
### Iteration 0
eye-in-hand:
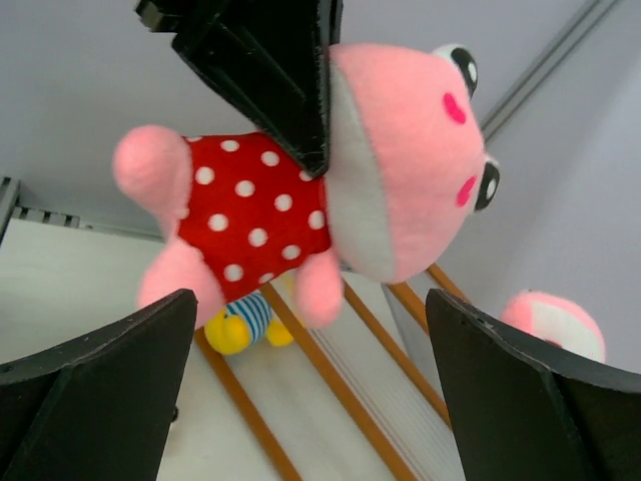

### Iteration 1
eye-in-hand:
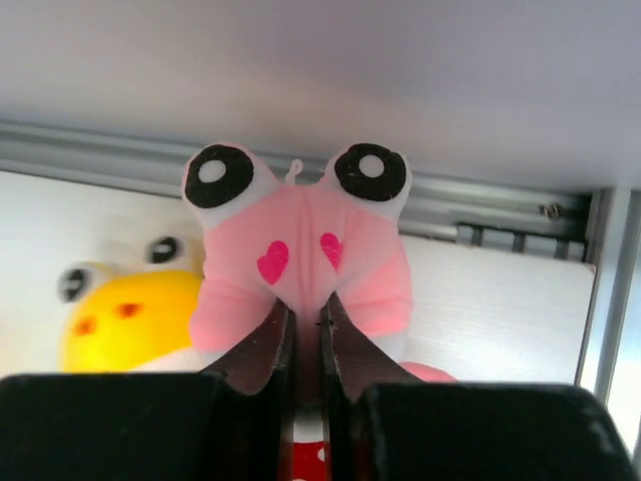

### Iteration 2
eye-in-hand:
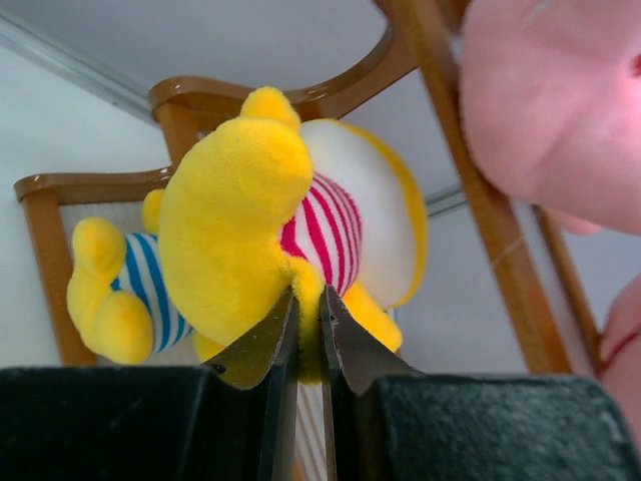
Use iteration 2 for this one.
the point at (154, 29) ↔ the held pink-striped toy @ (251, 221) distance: 362 mm
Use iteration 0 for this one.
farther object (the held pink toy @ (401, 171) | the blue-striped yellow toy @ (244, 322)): The blue-striped yellow toy
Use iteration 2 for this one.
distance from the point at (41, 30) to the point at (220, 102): 280 mm
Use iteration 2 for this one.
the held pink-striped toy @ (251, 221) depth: 134 mm
